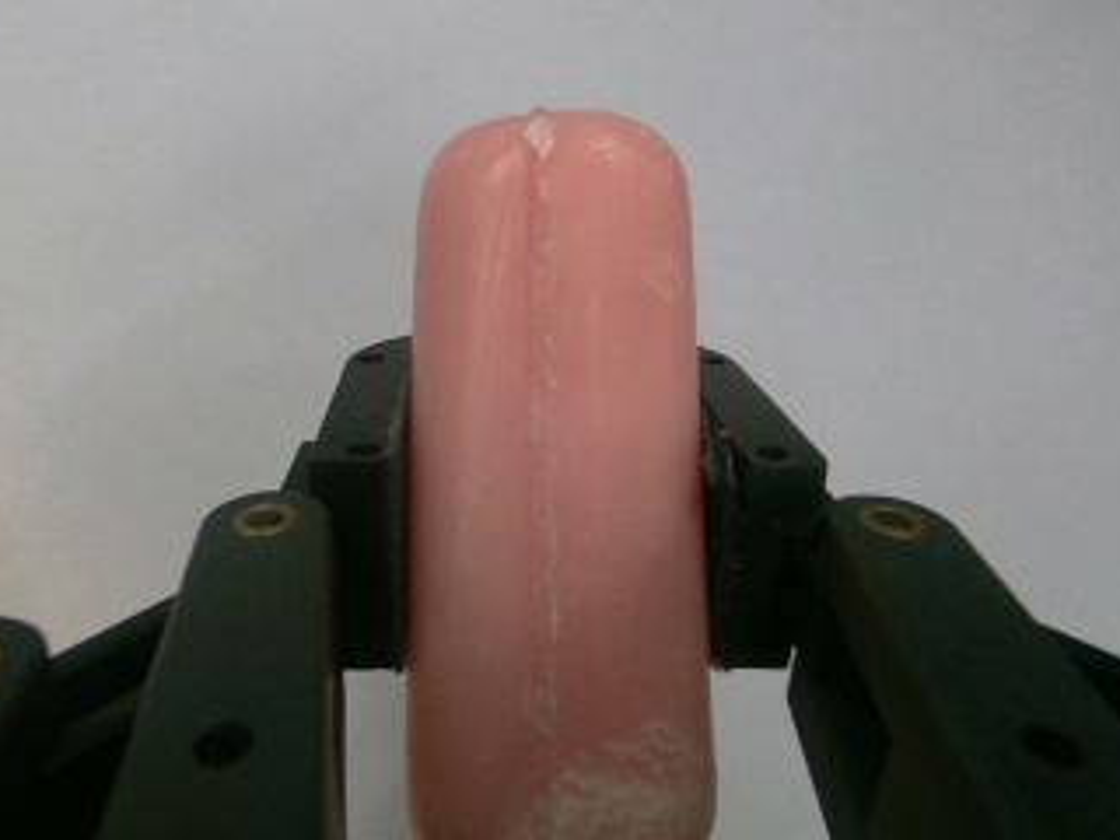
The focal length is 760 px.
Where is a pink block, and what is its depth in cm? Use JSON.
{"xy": [561, 740], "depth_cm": 7.6}
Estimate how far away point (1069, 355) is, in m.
0.21
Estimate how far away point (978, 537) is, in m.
0.19
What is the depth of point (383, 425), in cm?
8.7
